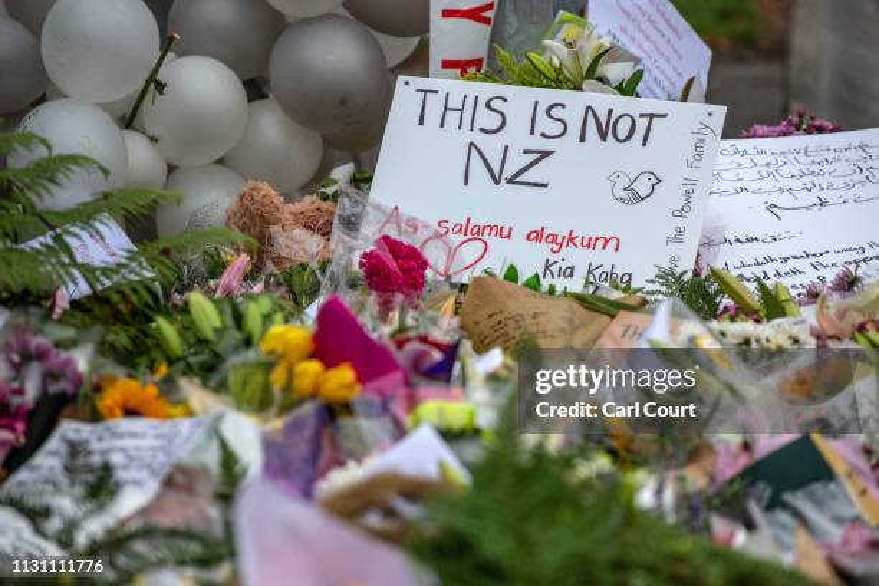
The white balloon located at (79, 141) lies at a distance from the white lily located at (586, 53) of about 100 cm.
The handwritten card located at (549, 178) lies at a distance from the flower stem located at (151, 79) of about 89 cm.
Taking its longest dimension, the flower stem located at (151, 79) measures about 22 cm.
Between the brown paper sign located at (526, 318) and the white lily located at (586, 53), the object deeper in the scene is the white lily.
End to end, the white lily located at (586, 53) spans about 18 cm.
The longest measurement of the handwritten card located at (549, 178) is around 62 cm.
